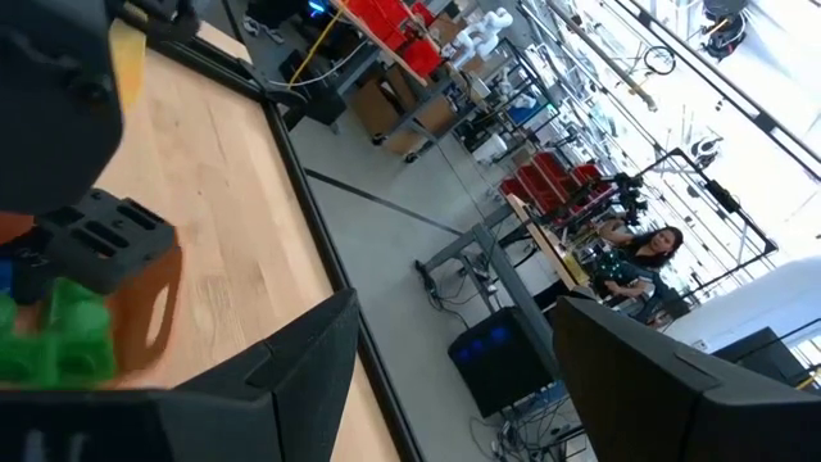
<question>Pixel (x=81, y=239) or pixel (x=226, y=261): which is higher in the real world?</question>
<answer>pixel (x=81, y=239)</answer>
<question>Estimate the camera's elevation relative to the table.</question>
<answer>32.9 centimetres</answer>
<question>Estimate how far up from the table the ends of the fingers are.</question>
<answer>28.6 centimetres</answer>
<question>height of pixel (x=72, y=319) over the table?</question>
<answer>3.7 centimetres</answer>
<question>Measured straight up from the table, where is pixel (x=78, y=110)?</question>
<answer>22.3 centimetres</answer>
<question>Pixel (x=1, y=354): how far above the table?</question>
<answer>3.1 centimetres</answer>
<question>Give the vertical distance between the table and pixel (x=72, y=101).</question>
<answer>22.5 centimetres</answer>
